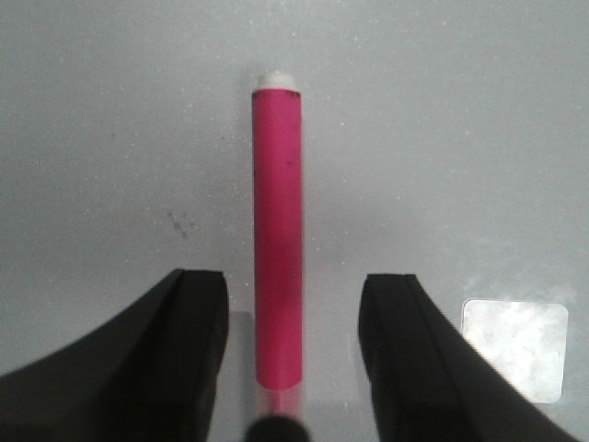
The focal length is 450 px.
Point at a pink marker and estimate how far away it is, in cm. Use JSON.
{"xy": [274, 98], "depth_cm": 13.9}
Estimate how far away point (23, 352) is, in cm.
16.1
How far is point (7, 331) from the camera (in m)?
0.161
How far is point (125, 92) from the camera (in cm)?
15.6
